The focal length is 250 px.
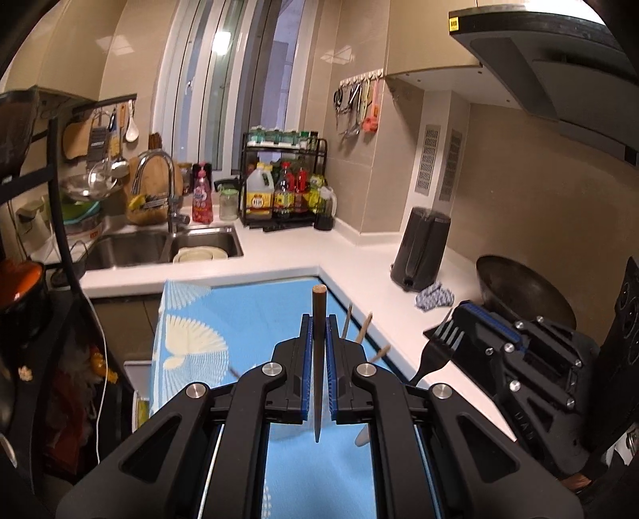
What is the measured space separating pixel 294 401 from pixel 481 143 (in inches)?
42.56

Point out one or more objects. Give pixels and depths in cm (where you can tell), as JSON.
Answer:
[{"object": "brown wooden chopstick", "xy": [318, 359]}, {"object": "black fork", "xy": [439, 347]}, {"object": "black wok", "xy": [527, 296], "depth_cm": 54.3}, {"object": "dark knife block", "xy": [421, 250], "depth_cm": 64.5}, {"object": "blue patterned cloth", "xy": [247, 315], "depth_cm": 60.2}, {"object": "sink", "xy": [159, 248]}]

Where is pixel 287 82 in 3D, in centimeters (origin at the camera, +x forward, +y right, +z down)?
(105.7, -17.3, -95.4)

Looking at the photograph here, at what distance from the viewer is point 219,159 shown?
3.695 ft

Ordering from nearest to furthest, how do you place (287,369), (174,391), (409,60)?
1. (287,369)
2. (174,391)
3. (409,60)

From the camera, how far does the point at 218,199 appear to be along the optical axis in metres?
1.128

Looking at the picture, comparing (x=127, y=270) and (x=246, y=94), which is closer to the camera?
(x=127, y=270)

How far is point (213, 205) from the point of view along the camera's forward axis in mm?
1123

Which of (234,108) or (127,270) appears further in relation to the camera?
(234,108)

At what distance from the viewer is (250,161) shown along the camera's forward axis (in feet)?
3.397

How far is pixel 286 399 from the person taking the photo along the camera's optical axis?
6.9 cm

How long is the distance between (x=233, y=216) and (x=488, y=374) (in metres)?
1.162

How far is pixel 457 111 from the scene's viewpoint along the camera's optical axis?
2.389 ft

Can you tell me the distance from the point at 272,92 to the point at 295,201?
0.628 metres

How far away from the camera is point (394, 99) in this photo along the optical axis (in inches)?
29.84

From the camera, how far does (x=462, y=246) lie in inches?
36.47

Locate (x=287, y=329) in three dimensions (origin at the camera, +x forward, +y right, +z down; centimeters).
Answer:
(58.6, -7.9, 17.2)

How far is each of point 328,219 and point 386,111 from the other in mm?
542
